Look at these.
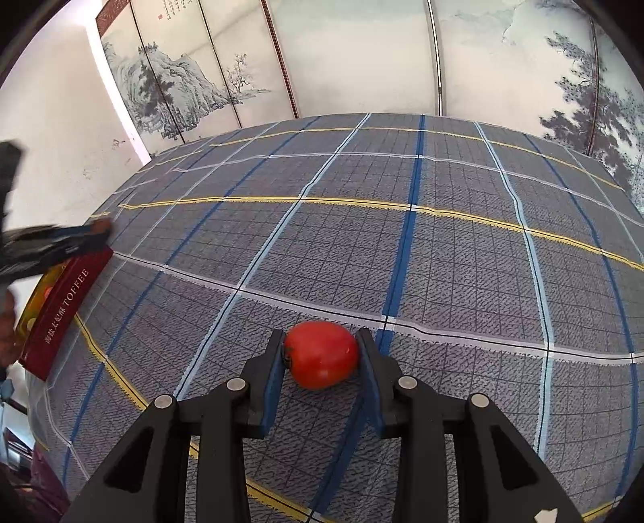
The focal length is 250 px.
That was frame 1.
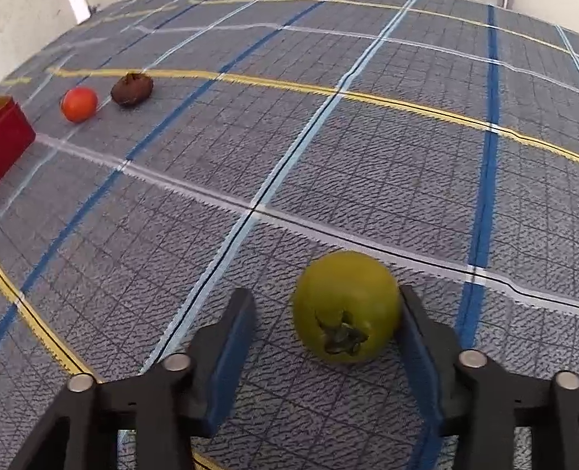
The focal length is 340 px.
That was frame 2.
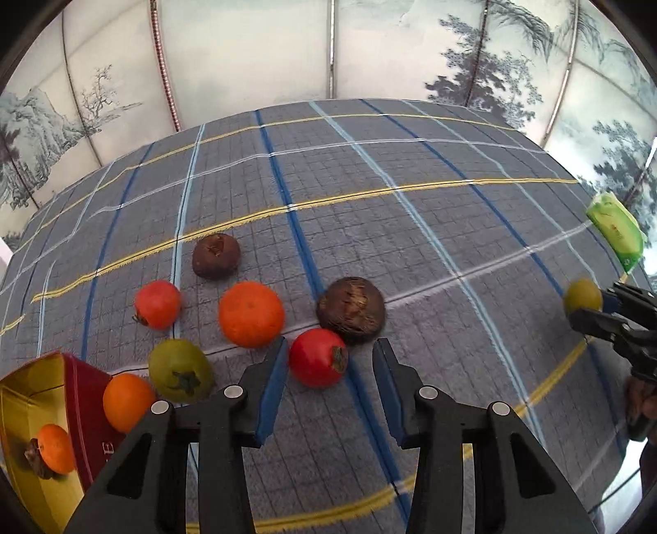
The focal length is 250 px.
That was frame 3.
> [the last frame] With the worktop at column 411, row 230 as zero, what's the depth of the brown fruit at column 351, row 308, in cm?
-6.7
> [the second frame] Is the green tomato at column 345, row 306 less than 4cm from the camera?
nope
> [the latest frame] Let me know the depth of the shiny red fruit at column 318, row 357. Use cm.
11.6
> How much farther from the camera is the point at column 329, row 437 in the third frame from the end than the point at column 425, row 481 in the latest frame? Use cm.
5.4
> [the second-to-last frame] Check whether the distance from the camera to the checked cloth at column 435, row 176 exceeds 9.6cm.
yep
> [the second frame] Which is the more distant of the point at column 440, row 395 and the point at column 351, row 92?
point at column 351, row 92
